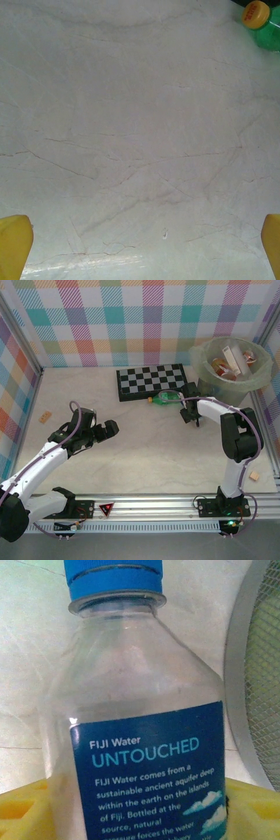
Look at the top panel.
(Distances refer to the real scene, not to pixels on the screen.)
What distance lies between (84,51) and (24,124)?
0.08 metres

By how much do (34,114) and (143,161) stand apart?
11.1 centimetres

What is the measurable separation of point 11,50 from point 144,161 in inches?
5.99

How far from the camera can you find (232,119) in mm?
305

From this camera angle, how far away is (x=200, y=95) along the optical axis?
0.909ft

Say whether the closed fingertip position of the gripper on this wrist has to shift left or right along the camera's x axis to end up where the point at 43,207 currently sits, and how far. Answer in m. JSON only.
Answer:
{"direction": "left", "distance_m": 0.082}

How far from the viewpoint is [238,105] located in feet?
1.02

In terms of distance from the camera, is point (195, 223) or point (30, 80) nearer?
point (30, 80)

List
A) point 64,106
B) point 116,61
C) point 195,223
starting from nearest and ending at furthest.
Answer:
point 64,106 → point 116,61 → point 195,223

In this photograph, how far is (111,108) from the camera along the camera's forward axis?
0.22 metres

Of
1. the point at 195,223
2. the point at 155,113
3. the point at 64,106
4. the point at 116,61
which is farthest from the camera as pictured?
the point at 195,223

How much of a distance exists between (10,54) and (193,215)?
0.795 ft

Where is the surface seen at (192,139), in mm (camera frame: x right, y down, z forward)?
(62, -1, 269)

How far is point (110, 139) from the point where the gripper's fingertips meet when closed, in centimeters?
13.6

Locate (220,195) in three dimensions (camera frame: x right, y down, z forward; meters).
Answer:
(0.103, 0.071, 0.290)

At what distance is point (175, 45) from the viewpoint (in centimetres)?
26.0

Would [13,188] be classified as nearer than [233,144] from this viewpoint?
Yes

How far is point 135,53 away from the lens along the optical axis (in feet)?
0.77

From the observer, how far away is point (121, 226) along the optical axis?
223 millimetres

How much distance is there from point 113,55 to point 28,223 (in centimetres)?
17.5

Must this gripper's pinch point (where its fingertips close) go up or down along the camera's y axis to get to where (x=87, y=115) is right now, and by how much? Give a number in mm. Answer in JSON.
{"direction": "up", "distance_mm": 58}

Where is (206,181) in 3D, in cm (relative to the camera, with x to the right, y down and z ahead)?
(8.1, 5.0, 27.9)

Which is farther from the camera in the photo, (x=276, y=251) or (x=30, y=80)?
(x=30, y=80)

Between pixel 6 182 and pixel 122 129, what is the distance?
0.11m

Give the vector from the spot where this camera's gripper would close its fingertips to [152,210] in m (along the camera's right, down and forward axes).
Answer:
(0.011, 0.039, 0.148)

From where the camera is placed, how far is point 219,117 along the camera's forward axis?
0.29m

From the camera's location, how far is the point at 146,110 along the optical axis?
0.785 ft
